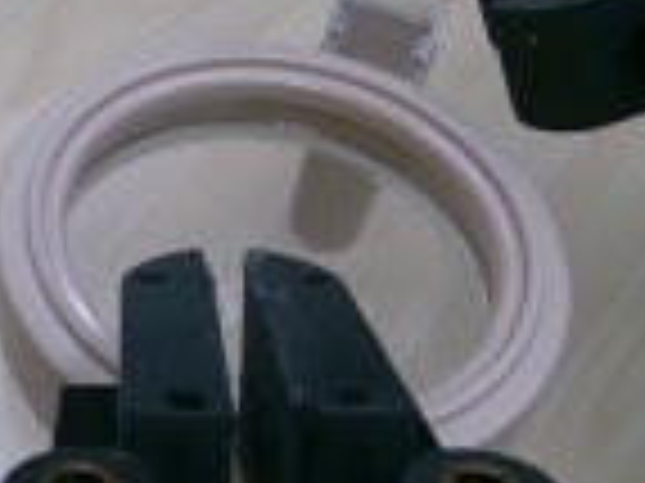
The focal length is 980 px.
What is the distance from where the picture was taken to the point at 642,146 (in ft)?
1.060

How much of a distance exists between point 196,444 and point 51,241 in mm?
47

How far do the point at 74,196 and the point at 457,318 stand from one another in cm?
5.5

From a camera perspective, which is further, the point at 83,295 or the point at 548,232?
the point at 548,232

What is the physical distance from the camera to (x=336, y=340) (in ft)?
0.302

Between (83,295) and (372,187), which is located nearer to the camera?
(83,295)

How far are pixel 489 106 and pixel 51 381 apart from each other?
0.776 feet

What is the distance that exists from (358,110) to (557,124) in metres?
0.031

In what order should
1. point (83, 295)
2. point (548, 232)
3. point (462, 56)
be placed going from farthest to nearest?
point (462, 56), point (548, 232), point (83, 295)

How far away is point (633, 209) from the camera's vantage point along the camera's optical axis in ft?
0.989

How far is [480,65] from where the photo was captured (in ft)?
1.090

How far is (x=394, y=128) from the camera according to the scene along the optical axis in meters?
0.153

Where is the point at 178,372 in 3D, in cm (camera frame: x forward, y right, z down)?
(8.4, -1.3, 1.1)

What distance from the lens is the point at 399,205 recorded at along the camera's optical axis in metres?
0.157

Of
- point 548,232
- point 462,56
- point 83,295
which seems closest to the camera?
point 83,295

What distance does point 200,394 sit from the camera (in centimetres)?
8.1

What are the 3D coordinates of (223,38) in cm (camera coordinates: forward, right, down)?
(31.4, -3.2, -6.3)

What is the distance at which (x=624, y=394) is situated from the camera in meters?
0.254

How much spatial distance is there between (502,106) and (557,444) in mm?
122

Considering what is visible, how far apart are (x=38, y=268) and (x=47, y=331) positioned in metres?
0.011

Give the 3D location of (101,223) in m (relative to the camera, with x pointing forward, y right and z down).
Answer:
(0.141, -0.032, -0.003)

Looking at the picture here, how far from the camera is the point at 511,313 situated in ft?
0.421
